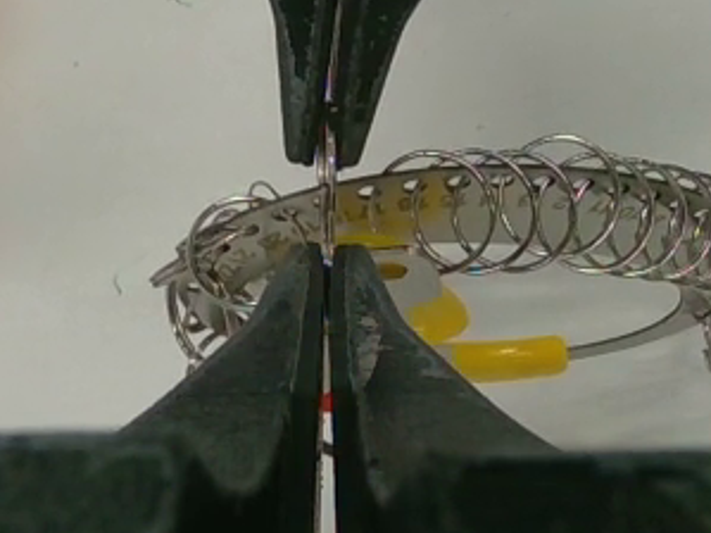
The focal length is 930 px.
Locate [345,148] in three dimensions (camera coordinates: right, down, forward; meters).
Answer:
(-0.002, -0.020, 0.156)

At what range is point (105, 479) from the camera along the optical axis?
0.034 metres

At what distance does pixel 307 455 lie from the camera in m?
0.078

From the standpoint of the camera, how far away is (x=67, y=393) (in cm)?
35.3

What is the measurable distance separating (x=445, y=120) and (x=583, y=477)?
29.5 centimetres

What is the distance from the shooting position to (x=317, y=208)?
0.156 m

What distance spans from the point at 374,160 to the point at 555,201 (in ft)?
0.559

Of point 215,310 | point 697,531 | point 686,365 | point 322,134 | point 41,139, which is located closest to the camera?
point 697,531

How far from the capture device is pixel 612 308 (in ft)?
0.898

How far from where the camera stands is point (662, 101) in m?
0.289

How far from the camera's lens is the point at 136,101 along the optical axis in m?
0.395

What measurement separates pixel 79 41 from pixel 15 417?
6.97 inches

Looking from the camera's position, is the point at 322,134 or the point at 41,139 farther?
the point at 41,139

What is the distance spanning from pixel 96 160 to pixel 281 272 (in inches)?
11.28

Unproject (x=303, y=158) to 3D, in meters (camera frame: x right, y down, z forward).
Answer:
(-0.009, -0.019, 0.158)

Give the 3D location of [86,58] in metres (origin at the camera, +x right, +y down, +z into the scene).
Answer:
(-0.125, -0.097, 0.422)

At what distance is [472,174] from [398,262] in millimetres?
19

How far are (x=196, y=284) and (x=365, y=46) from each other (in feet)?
0.205

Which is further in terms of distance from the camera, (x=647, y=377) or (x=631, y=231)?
(x=647, y=377)

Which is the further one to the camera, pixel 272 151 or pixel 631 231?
pixel 272 151

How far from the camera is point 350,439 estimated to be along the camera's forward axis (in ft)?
0.261

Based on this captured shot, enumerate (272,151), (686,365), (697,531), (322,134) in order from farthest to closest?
(272,151) → (686,365) → (322,134) → (697,531)

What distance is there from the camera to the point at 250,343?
0.335 feet
